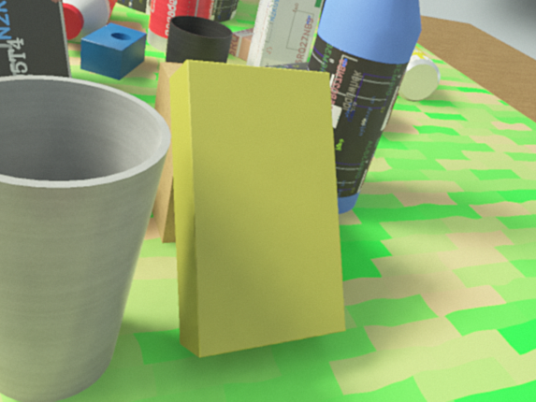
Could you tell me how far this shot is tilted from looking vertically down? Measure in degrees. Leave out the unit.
57
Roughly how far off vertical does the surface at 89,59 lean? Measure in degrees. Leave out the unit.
0
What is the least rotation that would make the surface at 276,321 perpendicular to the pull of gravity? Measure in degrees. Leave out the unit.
51
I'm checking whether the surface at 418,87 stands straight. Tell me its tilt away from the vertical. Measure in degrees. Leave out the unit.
0
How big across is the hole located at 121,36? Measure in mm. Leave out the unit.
18
